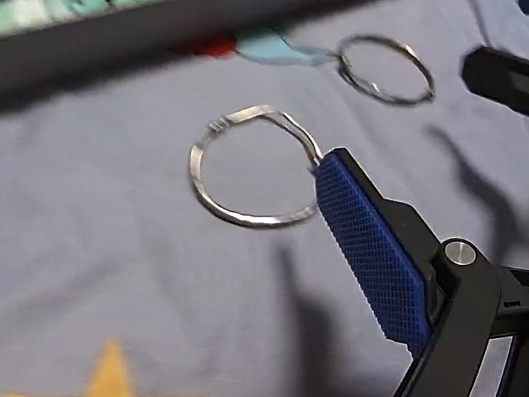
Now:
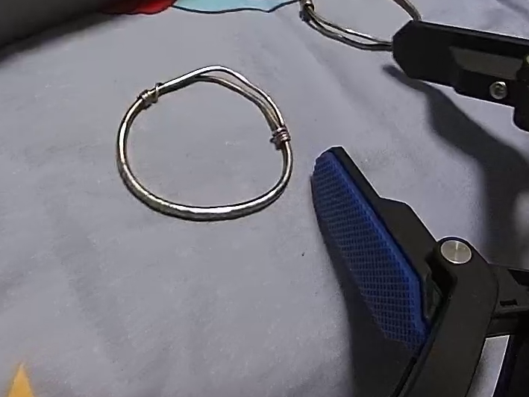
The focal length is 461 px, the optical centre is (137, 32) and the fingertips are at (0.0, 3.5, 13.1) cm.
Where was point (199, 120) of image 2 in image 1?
[255, 150]
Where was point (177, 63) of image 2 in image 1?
[238, 102]
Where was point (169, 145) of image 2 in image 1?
[232, 168]
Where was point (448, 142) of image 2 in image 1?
[453, 184]
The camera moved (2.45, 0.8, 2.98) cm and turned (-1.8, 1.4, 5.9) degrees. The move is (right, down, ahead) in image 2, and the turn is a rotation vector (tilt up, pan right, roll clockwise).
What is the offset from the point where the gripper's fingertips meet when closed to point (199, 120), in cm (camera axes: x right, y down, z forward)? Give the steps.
In image 1: (255, 150)
Lens distortion: too large to triangulate
Depth by eye ≈ 12.8 cm
Right of the camera = (x - centre x) · depth / focal length = (199 - 137) · 12.8 / 461 = 1.7 cm
Down from the camera = (y - centre y) · depth / focal length = (120 - 32) · 12.8 / 461 = 2.4 cm
Offset = (right, down, depth) - fingertips = (1.7, 2.4, 12.8) - (0.0, 3.5, 13.1) = (1.7, -1.1, -0.3) cm
If I closed now, would that point be between the fingertips? maybe
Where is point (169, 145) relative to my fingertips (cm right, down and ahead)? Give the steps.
In image 1: (232, 168)
Lens distortion: too large to triangulate
Depth by eye ≈ 12.2 cm
Right of the camera = (x - centre x) · depth / focal length = (169 - 137) · 12.2 / 461 = 0.8 cm
Down from the camera = (y - centre y) · depth / focal length = (145 - 32) · 12.2 / 461 = 3.0 cm
Offset = (right, down, depth) - fingertips = (0.8, 3.0, 12.2) - (0.0, 3.5, 13.1) = (0.8, -0.5, -0.9) cm
If I closed now, would that point be between the fingertips? yes
